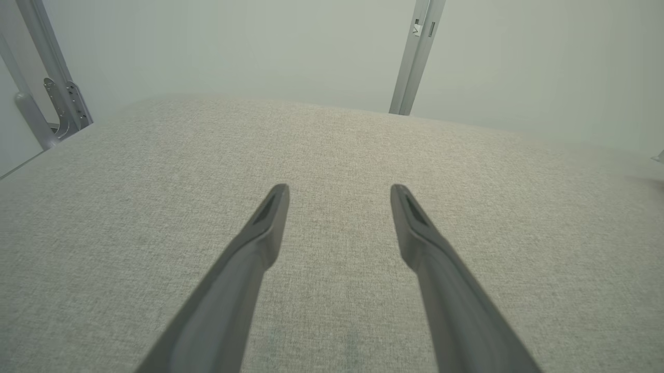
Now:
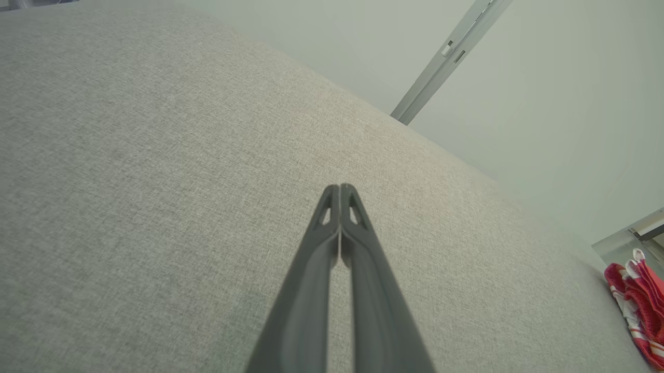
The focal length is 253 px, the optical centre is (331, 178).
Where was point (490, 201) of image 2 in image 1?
[511, 155]
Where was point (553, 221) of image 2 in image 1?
[595, 148]
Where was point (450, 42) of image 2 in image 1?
[417, 21]
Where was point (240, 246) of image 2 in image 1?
[263, 283]
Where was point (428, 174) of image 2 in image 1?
[432, 153]
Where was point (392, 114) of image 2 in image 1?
[389, 108]
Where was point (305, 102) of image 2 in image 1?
[293, 133]
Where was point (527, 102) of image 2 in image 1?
[519, 42]
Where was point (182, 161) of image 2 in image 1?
[196, 227]
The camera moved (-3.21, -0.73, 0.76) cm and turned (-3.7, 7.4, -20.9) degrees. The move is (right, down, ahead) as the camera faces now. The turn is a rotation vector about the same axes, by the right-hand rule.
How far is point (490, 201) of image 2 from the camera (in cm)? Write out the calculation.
Same point in image 1: (511, 155)
Lens distortion: small
Corrected for the turn = (511, 155) rotated by (3.7, -7.4, 20.9) degrees = (466, 196)
Shift in x = 466 - 490 = -24 px
Pixels from centre = 466 - 331 = 135 px
Depth = (focal length * move right - pixels from centre * move ahead) / shift = (253 * (-3.21) - 135 * 0.76) / (-24) = (-812.13 - 102.6) / (-24) = -914.73 / (-24) = 38.1 cm
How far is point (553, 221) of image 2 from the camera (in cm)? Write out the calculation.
Same point in image 1: (595, 148)
Lens distortion: too large to triangulate
Depth: about 50.4 cm
